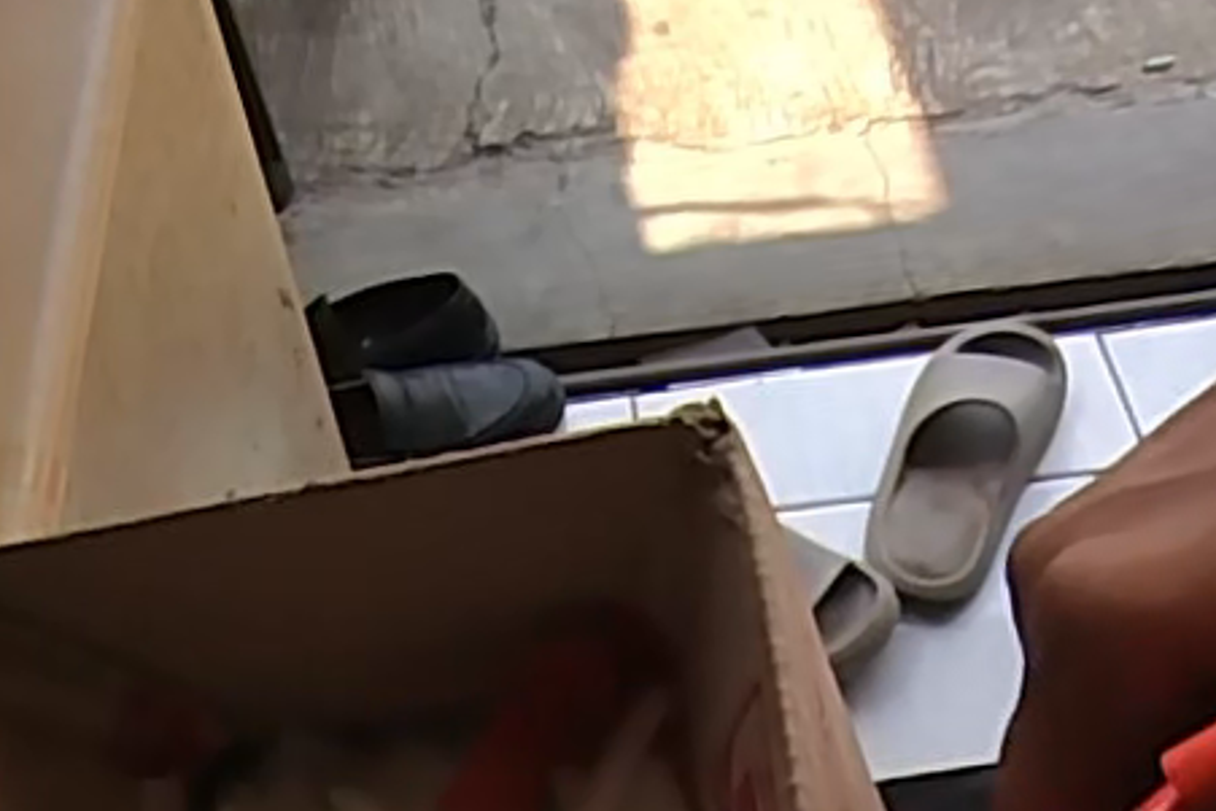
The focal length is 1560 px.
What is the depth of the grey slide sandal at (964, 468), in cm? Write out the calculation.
Edges: (1026, 321), (897, 599)
Real span: about 23.9 cm
Apparent span = sqrt((1026 - 897)^2 + (599 - 321)^2) = 306 px
Distance = focal length * real span / apparent span = 1560 * 23.9 / 306 = 121.8 cm
